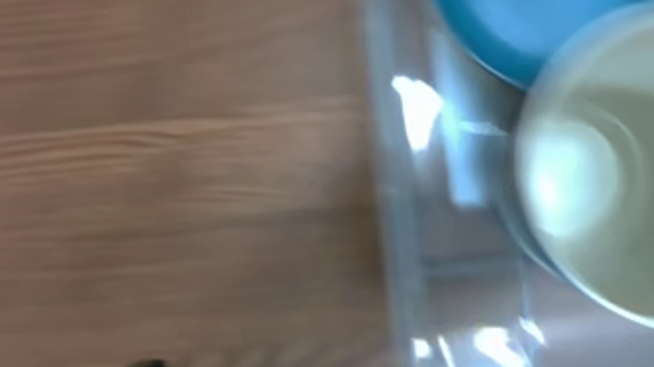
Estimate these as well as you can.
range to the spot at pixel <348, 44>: 439 millimetres
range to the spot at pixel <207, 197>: 454 millimetres
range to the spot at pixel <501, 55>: 383 millimetres
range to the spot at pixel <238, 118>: 450 millimetres
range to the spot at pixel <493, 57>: 376 millimetres
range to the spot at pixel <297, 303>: 448 millimetres
